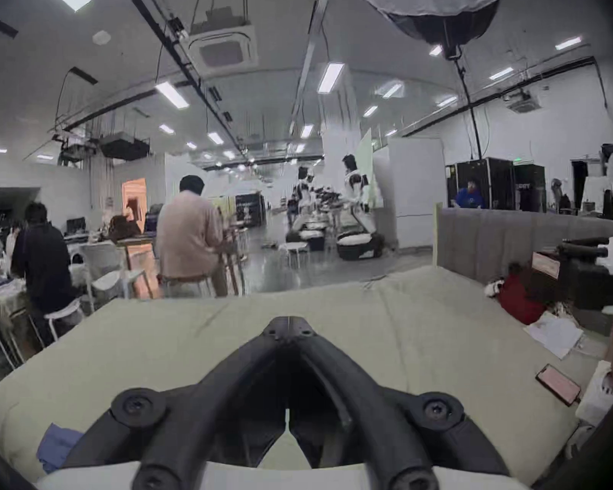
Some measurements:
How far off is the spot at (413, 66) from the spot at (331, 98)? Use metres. 3.02 m
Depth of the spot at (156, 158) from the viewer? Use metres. 5.27 m
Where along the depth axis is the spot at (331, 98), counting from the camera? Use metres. 5.31 m
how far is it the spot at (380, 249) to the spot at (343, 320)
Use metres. 2.49 m
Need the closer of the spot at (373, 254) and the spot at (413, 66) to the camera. the spot at (373, 254)
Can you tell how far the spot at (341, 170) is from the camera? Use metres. 5.80 m
